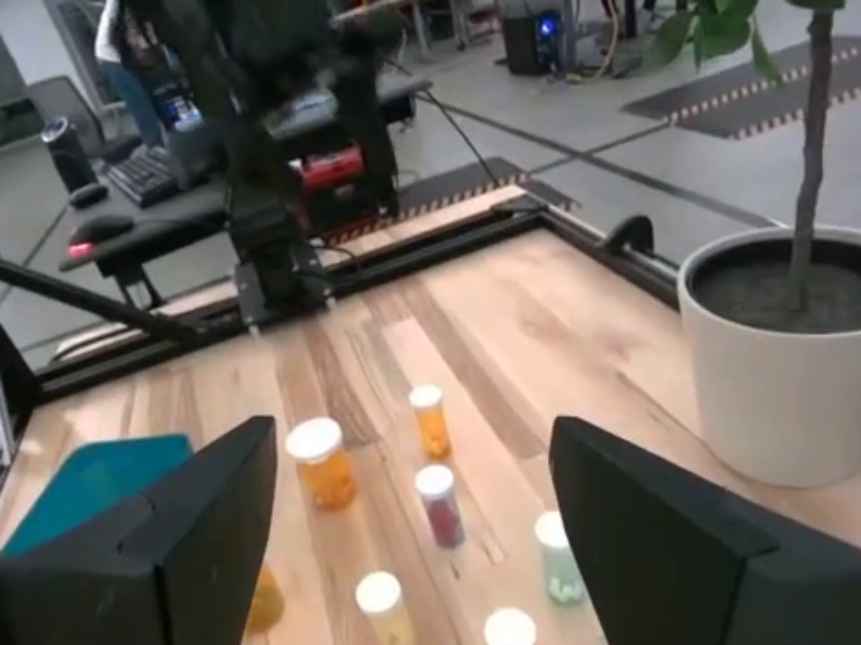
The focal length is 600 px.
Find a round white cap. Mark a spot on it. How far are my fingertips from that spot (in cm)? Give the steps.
Where the fingertips would meet: at (409, 438), depth: about 10.9 cm
Round white cap: at (379, 591), depth: about 35.0 cm
Forward = object depth - fingertip depth = 35.0 - 10.9 = 24.1 cm
Right of the fingertips: about 0.6 cm
Down from the fingertips: about 13.1 cm
Total distance = sqrt(forward^2 + right^2 + down^2) = sqrt(24.1^2 + 0.6^2 + 13.1^2) = 27.4 cm
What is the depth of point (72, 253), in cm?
109.2
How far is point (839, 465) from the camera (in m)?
0.385
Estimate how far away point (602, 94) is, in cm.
436.5
